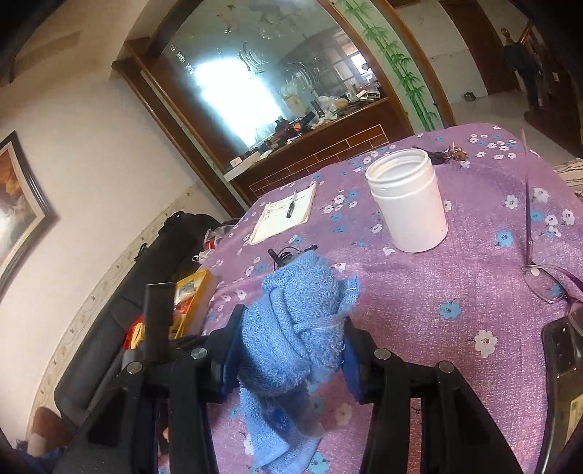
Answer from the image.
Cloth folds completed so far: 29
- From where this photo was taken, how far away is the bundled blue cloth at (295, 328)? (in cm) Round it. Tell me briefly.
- The camera is separated from the bundled blue cloth at (295, 328) by 9 cm.
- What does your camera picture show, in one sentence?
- It shows black gripper fingers with a crumpled blue cloth above a purple flower-patterned table covering, with a white container and a cluttered room beyond.
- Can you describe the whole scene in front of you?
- I'm looking at a tilted view of a room with a table covered by a purple cloth with a floral pattern. A white cylindrical container, a sheet of paper with a pen on it and some other items are on the table, and my black gripper fingers are at a piece of bunched blue fabric. Behind the table are a cluttered wooden counter with a mirror, a framed picture on a pale wall and dark seating.
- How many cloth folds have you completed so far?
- I have completed 29 cloth folds so far.
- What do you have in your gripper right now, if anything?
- A bunched-up blue cloth.
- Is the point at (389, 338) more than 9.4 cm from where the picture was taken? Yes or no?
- Yes
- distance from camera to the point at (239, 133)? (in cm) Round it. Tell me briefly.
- From the lens, the point at (239, 133) is about 151 cm away.
